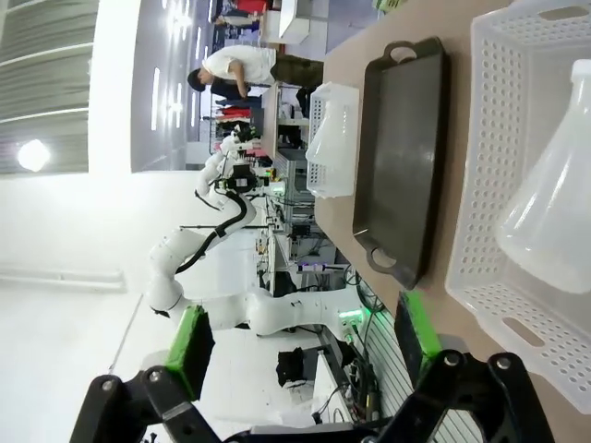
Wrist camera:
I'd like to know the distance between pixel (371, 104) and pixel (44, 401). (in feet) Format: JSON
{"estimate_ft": 11.6}
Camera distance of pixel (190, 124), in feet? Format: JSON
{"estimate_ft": 21.0}
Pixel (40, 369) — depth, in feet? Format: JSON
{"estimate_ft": 8.4}
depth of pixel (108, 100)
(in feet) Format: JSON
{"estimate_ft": 11.7}
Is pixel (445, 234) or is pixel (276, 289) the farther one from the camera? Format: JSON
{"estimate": "pixel (276, 289)"}
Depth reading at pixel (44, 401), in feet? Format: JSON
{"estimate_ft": 7.3}
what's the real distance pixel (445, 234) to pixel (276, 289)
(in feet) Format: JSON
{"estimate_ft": 8.7}
